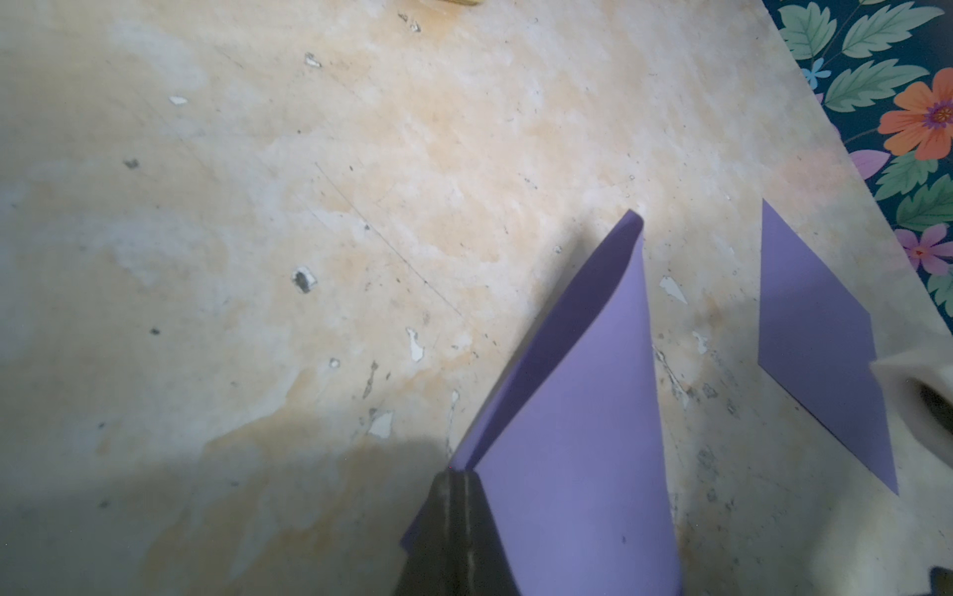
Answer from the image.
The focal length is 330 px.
Q1. The paper at pixel (815,336), left of the hand or right of it?
A1. I'd say right.

Q2. Compute the depth of the paper at pixel (815,336) in camera coordinates.
A2. Estimated at 0.227 m.

